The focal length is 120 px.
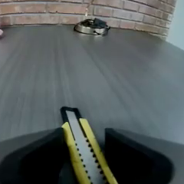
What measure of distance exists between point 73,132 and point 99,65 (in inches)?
6.32

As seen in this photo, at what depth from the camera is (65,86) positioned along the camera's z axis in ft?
0.560

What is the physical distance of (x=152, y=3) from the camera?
57.6cm

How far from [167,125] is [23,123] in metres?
0.176

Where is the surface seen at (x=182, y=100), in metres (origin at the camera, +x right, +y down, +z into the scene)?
(0.164, 0.019, 0.184)

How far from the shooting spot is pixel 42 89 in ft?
0.520

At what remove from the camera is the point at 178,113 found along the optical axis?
15.7 cm

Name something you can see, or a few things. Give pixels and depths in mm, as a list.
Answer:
- utility knife (86, 164): 92 mm

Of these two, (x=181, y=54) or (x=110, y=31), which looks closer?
(x=181, y=54)

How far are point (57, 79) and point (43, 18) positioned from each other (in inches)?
19.33

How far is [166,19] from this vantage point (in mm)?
685

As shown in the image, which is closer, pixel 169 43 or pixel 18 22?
pixel 18 22

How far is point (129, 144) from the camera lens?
75 mm

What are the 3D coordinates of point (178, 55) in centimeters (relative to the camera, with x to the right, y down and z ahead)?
(35.3, -13.6, 39.5)

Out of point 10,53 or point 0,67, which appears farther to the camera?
point 10,53

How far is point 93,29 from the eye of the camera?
0.422 m

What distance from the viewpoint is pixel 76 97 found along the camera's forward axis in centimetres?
15.9
